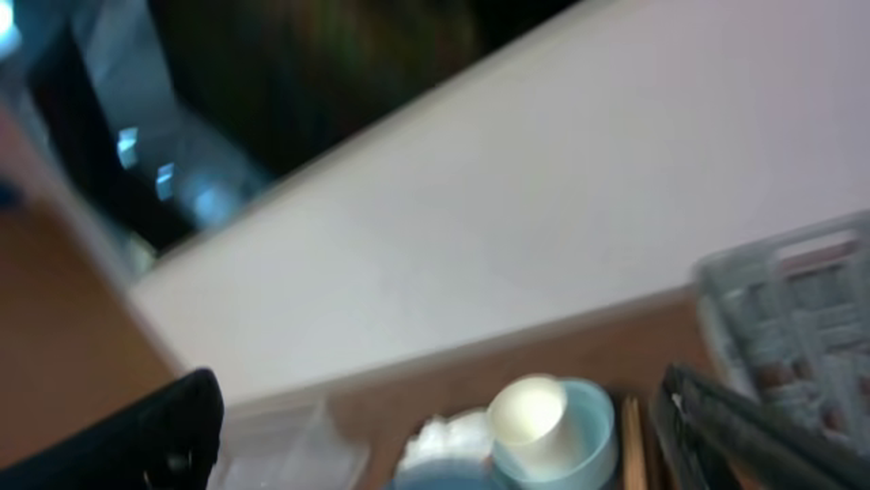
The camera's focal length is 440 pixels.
Operator: is the white cup left of the jaws
Robot: No
Operator: Advance the TCP 20 centimeters along its approach direction: would it remain short of the light blue bowl at (590, 406)?
Robot: Yes
Operator: Looking at the image, is the light blue bowl at (590, 406) situated on the gripper's left or right?
Robot: Right
Operator: End effector frame, image vertical: up or down toward the light blue bowl at (590, 406)?
Robot: Down
Operator: How far does the TCP still need to travel forward to reach the level of the white cup?
Robot: 22.9 centimeters
Operator: In the gripper frame, how far must I translate up or down so I'm aligned with the white cup?
Robot: 24.8 centimeters down
